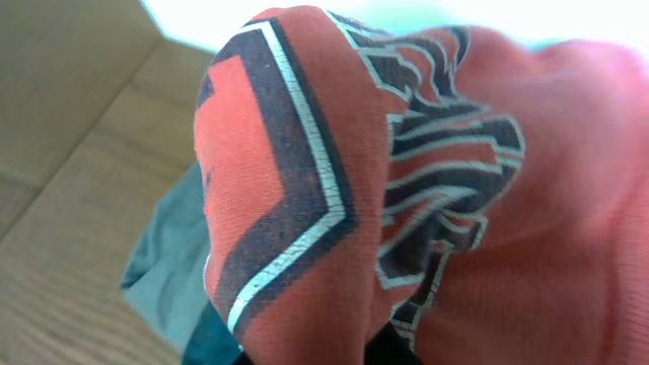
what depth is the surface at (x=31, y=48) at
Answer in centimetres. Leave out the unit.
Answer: 40.3
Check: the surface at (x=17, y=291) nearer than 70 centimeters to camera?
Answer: Yes.
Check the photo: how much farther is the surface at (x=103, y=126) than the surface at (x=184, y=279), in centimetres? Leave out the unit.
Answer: 9.6
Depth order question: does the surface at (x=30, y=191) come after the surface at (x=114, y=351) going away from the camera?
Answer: Yes.
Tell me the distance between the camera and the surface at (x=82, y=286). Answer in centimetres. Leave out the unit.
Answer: 28.4
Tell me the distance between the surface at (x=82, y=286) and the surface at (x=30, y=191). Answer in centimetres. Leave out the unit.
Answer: 12.0
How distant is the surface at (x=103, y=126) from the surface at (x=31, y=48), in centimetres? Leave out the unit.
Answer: 17.4
